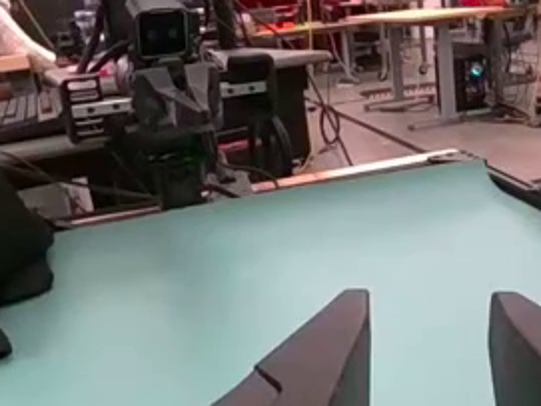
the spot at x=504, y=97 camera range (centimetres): 507.1
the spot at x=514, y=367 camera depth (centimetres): 8.6
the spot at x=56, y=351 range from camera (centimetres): 51.5
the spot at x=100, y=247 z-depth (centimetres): 72.9
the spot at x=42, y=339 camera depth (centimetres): 53.8
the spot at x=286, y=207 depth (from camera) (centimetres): 78.8
